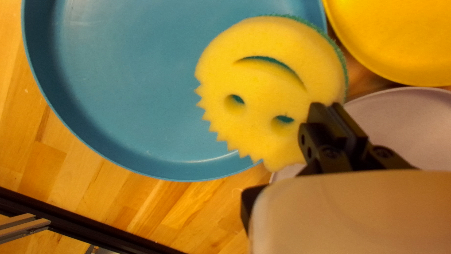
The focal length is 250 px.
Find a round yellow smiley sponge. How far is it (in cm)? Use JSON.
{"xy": [261, 88], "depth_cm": 15.5}
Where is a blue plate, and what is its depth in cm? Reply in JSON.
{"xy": [116, 91], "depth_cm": 24.5}
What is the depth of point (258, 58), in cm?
15.3
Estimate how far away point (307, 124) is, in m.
0.14
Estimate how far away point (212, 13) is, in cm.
21.2
